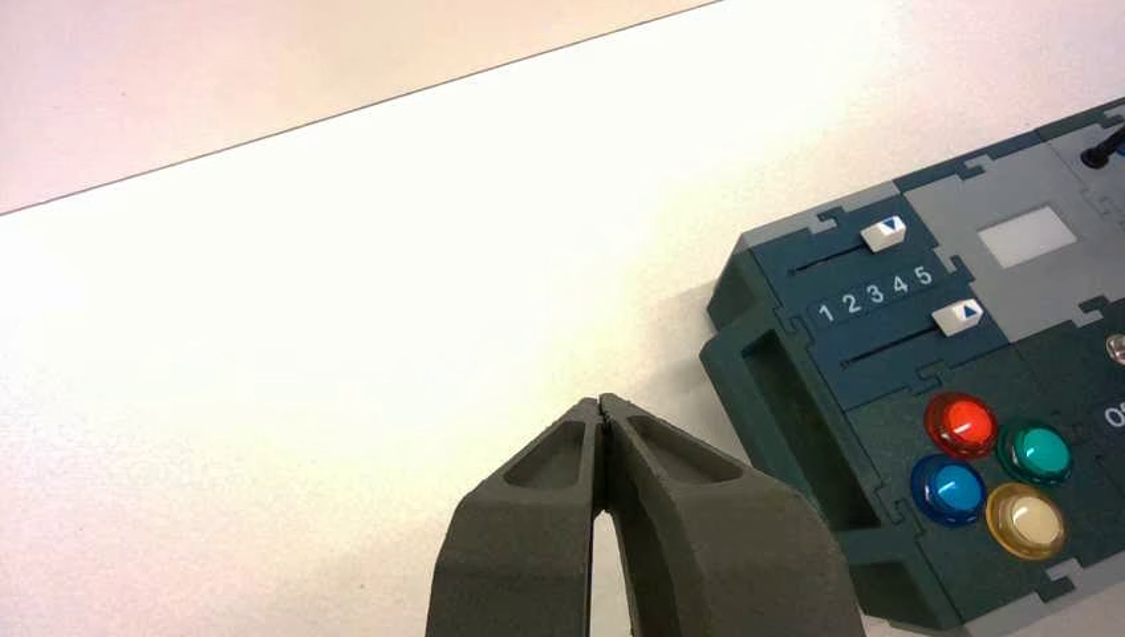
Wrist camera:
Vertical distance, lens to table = 13.3 inches.
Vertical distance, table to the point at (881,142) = 0.0 inches.
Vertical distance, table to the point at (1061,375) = 2.4 inches.
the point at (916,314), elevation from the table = 2.3 inches.
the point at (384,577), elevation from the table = 0.0 inches.
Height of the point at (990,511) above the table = 2.5 inches.
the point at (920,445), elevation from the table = 2.4 inches.
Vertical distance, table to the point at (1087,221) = 2.4 inches.
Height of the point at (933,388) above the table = 2.3 inches.
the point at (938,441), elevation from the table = 2.4 inches.
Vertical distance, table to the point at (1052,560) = 2.5 inches.
